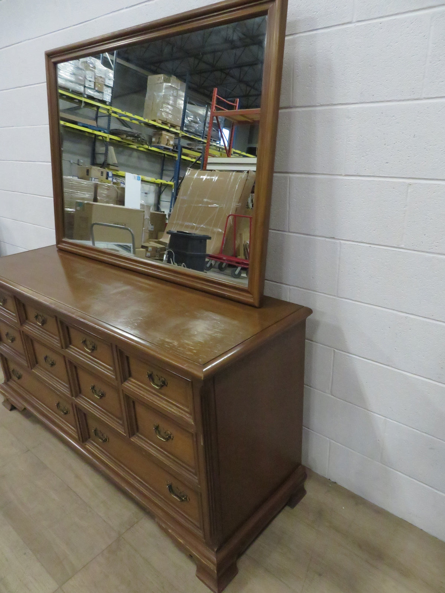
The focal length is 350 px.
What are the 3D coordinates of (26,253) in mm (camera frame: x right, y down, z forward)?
(-943, -206, 1689)

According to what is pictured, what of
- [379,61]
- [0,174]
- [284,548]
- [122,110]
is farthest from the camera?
[0,174]

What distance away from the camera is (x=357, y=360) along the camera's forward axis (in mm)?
1145

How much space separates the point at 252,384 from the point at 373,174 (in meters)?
0.67

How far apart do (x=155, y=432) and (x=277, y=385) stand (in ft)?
1.26

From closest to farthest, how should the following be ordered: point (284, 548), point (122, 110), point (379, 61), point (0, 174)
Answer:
1. point (379, 61)
2. point (284, 548)
3. point (122, 110)
4. point (0, 174)

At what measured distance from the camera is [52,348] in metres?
1.29

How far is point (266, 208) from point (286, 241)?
0.18 meters

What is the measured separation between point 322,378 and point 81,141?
1420 millimetres

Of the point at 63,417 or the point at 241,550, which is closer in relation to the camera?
the point at 241,550

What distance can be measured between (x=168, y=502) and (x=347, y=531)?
1.94 ft

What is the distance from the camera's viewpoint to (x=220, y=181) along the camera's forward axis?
1141mm

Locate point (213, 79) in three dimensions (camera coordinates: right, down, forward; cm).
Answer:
(-3, -68, 110)

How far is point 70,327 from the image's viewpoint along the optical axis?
3.86 feet

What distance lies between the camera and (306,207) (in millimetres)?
1105

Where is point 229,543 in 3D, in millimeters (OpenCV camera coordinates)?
(20, 696, 990)

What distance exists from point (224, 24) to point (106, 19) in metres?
0.74

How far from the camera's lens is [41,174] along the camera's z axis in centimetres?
192

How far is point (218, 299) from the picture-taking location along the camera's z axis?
115cm

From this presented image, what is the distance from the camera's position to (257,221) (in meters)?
1.04

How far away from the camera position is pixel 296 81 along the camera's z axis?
3.42ft

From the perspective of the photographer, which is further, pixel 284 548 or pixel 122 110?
pixel 122 110

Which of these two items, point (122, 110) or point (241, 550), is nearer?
point (241, 550)
